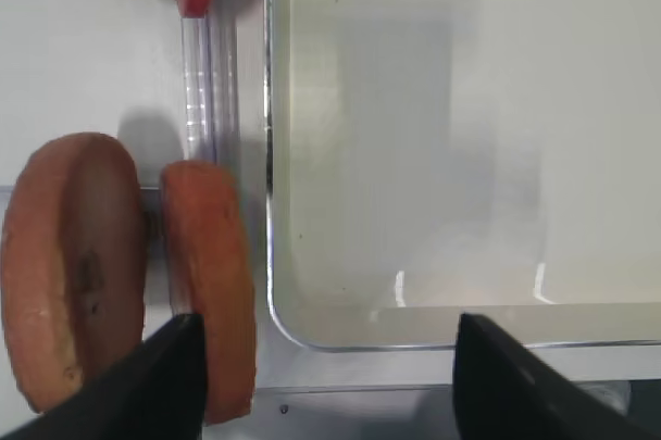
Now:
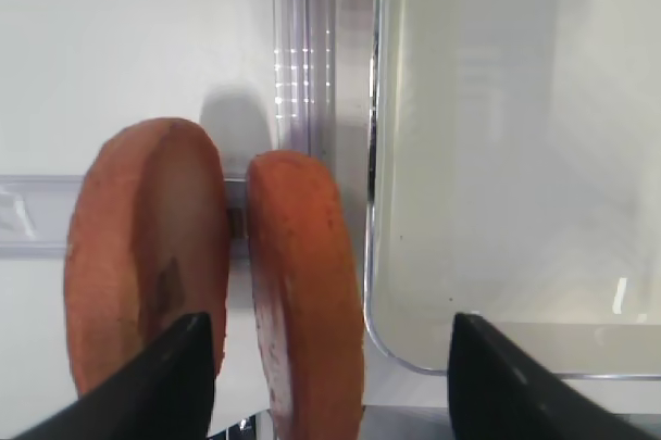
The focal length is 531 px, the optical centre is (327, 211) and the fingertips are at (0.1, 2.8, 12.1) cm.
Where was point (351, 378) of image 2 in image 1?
[245, 335]
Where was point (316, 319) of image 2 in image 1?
[217, 288]
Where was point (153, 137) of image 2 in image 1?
[76, 147]
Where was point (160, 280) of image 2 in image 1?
[83, 266]
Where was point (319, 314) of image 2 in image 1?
[219, 284]
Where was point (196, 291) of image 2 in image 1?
[114, 278]
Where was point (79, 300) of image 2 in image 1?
[14, 278]
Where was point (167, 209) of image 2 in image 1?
[90, 206]
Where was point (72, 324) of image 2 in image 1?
[7, 299]
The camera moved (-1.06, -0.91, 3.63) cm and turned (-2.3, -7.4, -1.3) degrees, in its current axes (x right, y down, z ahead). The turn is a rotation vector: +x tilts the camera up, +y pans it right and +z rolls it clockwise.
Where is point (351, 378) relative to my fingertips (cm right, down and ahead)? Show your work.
Match in image 1: (245, 335)
Lens distortion: small
Without the rotation = (245, 335) rotated by (2.3, 7.4, 1.3) degrees = (312, 310)
Shift in y = 310 - 378 = -68 px
Pixels from centre = 310 - 211 = 99 px
Depth = (focal length * move down - pixels from centre * move ahead) / shift = (531 * (-0.91) - 99 * 3.63) / (-68) = (-483.21 - 359.37) / (-68) = -842.58 / (-68) = 12.4 cm
Right of the camera = (x - centre x) * depth / focal length = (351 - 327) * 12.4 / 531 = 0.6 cm
Down from the camera = (y - centre y) * depth / focal length = (378 - 211) * 12.4 / 531 = 3.9 cm
From the fingertips = (right, down, depth) - fingertips = (0.6, 3.9, 12.4) - (0.1, 2.8, 12.1) = (0.5, 1.1, 0.3) cm
Between the fingers? maybe
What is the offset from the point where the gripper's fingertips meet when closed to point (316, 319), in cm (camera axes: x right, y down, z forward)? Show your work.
Match in image 1: (217, 288)
Lens distortion: small
Without the rotation = (217, 288) rotated by (2.3, 7.4, 1.3) degrees = (286, 263)
Shift in y = 263 - 319 = -56 px
Pixels from centre = 263 - 211 = 52 px
Depth = (focal length * move down - pixels from centre * move ahead) / shift = (531 * (-0.91) - 52 * 3.63) / (-56) = (-483.21 - 188.76) / (-56) = -671.97 / (-56) = 12.0 cm
Right of the camera = (x - centre x) * depth / focal length = (316 - 327) * 12.0 / 531 = -0.2 cm
Down from the camera = (y - centre y) * depth / focal length = (319 - 211) * 12.0 / 531 = 2.4 cm
From the fingertips = (right, down, depth) - fingertips = (-0.2, 2.4, 12.0) - (0.1, 2.8, 12.1) = (-0.3, -0.4, -0.1) cm
Between the fingers? yes
